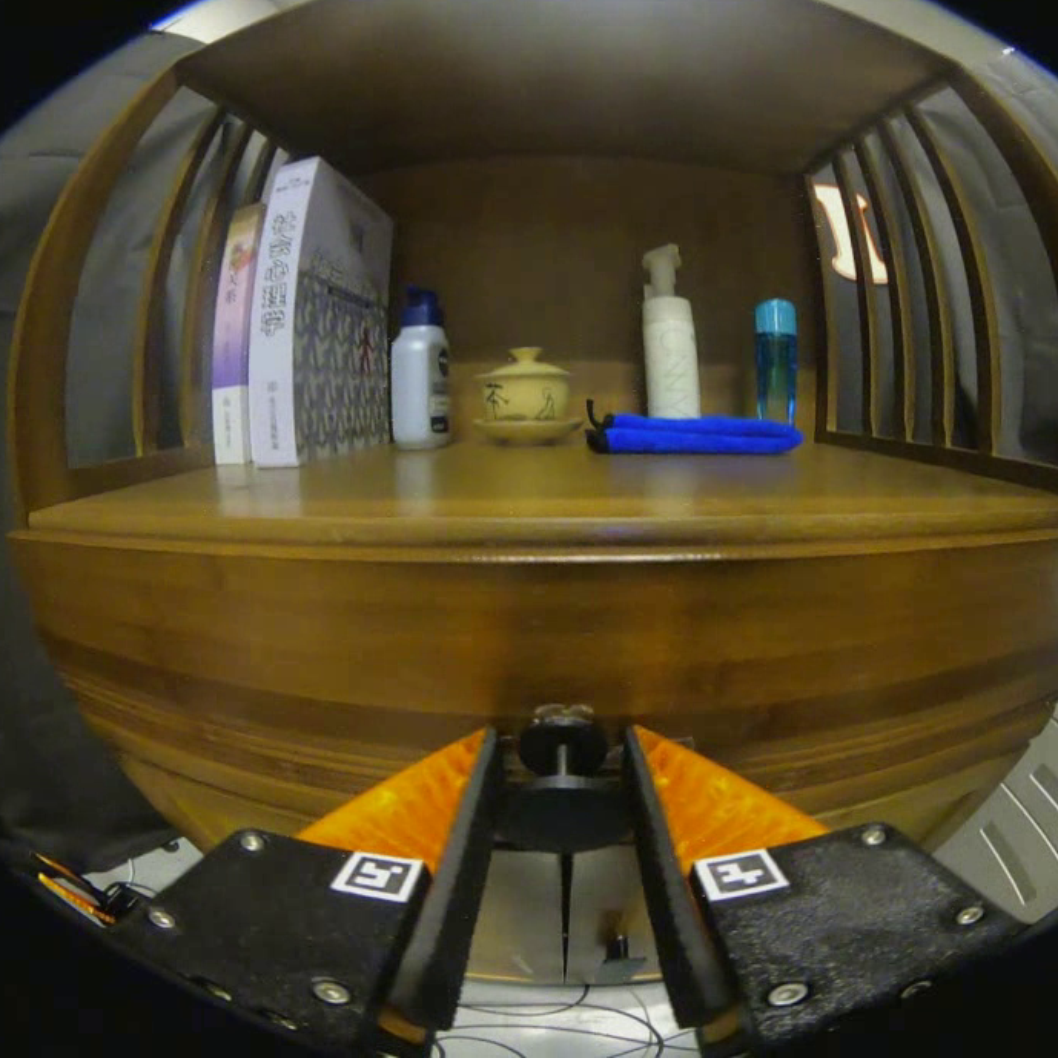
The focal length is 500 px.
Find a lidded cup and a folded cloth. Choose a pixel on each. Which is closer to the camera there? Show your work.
Lidded cup: pixel (525, 390), depth ≈ 34.7 cm
Folded cloth: pixel (696, 435), depth ≈ 31.2 cm
Comparison: 31.2 < 34.7
Closer to the camera: folded cloth
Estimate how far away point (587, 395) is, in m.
0.47
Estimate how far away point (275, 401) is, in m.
0.26
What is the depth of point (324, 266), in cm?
26.9
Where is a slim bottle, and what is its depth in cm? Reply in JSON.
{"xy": [776, 360], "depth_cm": 36.5}
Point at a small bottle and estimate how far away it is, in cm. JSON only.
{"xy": [421, 370], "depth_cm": 32.8}
